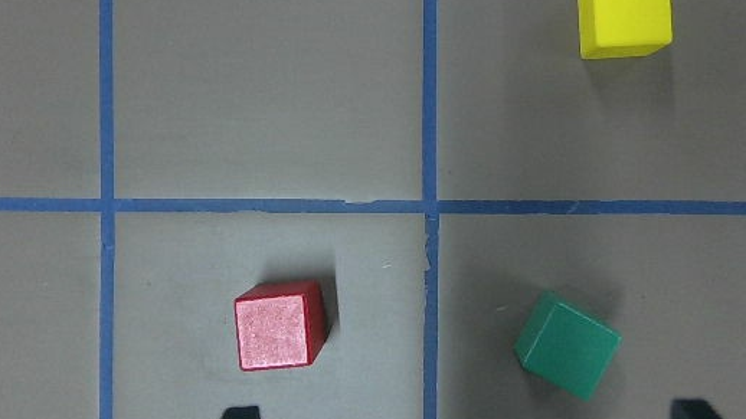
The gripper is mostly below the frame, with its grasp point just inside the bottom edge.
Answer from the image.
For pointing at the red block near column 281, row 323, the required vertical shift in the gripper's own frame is down.
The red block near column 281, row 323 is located 29.6 centimeters from the end effector's fingertips.
